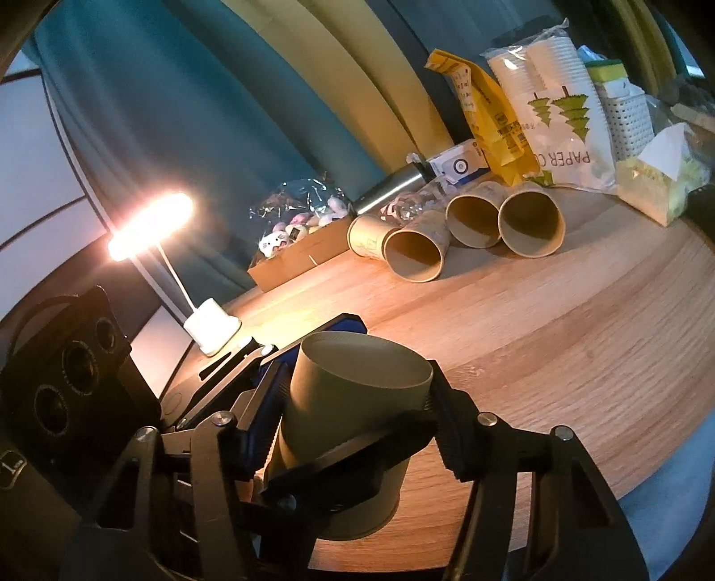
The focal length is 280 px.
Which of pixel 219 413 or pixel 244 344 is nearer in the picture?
pixel 219 413

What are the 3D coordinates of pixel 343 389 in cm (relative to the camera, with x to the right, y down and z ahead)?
(-0.3, 2.9, 7.9)

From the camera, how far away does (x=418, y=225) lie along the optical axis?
29.7 centimetres

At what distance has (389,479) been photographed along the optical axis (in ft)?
0.297

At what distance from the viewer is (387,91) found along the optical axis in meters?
0.420

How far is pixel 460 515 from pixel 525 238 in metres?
0.275

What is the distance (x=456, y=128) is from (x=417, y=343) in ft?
1.582

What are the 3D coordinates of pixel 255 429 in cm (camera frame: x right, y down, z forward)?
(-3.1, 4.3, 7.5)

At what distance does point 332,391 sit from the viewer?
81mm

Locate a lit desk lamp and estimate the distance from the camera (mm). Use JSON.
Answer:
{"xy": [152, 223], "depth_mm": 353}

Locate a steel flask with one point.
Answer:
(389, 192)

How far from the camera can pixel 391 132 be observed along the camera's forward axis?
0.475 meters

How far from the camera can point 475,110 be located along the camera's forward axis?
0.339 meters

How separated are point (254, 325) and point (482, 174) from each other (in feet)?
1.816

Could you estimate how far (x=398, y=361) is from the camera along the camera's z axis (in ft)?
0.348

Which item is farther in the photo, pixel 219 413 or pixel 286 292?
pixel 286 292

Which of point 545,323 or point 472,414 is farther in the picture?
point 545,323

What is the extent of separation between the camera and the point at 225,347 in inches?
19.32

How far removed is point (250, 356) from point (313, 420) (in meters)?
0.066
